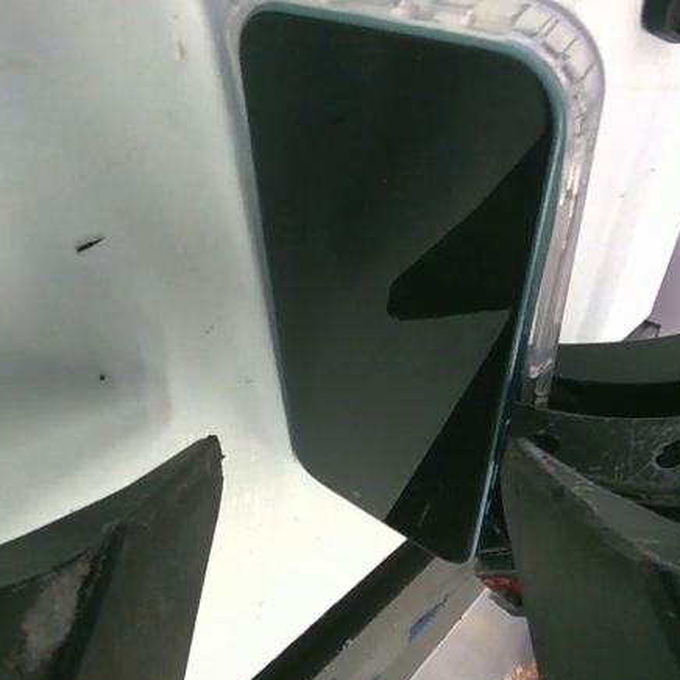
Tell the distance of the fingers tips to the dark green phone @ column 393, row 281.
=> Around 4.2 cm
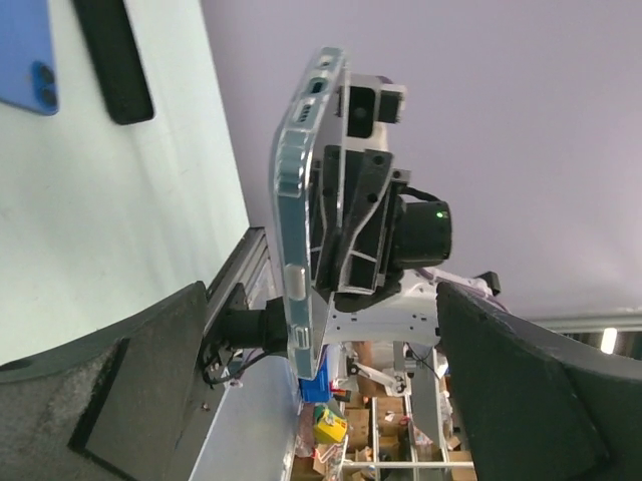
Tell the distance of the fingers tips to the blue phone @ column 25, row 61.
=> Around 31.4 cm
